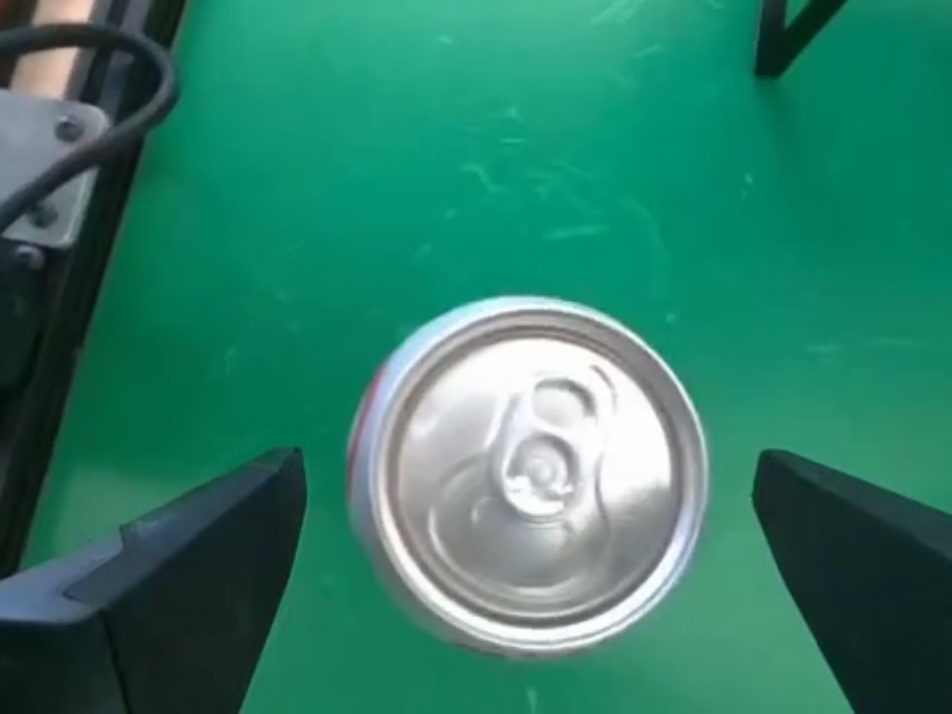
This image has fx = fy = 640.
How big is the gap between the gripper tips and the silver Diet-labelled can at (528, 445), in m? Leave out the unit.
0.005
